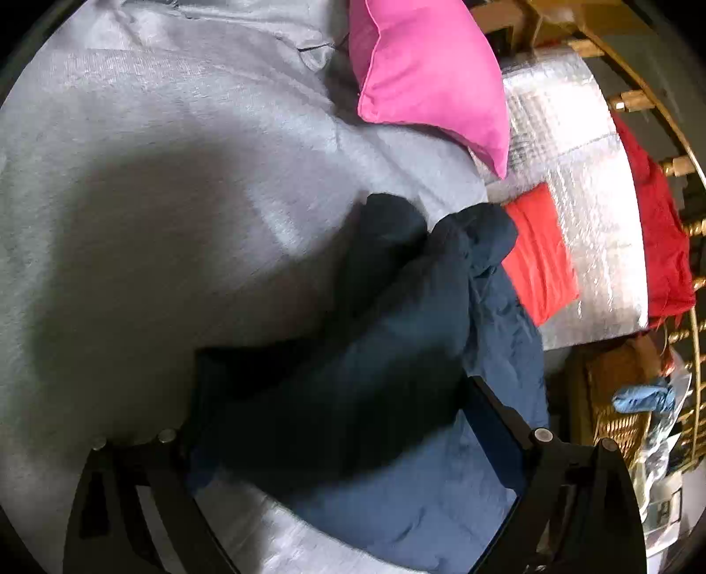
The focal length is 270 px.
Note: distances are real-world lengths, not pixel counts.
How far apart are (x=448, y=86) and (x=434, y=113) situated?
0.039 meters

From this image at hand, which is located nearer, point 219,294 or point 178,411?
point 178,411

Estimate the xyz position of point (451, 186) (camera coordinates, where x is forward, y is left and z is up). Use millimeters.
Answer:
(371, -152, 177)

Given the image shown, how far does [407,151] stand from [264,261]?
29.6 centimetres

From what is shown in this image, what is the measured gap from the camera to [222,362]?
100mm

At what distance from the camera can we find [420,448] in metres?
0.094

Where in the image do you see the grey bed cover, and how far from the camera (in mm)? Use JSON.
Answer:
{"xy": [154, 198], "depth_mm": 89}

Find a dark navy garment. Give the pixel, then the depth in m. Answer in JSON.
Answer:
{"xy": [397, 353], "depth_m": 0.104}

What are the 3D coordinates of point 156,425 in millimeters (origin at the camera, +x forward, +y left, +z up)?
(73, 73, -46)

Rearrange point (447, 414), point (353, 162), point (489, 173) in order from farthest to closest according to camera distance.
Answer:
1. point (489, 173)
2. point (353, 162)
3. point (447, 414)

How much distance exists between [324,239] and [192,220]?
8.4cm

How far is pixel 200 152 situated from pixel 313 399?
0.429 feet

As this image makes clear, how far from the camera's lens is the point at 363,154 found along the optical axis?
0.229 metres

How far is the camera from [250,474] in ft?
0.241

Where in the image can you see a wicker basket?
[616, 430]

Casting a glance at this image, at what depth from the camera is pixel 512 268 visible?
0.652 meters

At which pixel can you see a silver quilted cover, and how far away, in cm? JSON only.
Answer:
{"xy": [573, 198], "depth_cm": 60.5}

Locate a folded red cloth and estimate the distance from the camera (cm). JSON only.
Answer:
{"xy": [538, 260], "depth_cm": 66.8}

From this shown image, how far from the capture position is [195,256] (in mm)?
102

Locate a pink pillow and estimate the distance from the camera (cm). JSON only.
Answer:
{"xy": [432, 74], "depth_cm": 19.2}

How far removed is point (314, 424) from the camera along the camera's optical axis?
3.36 inches

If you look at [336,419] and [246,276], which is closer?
[336,419]

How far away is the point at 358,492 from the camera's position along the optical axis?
3.05 inches
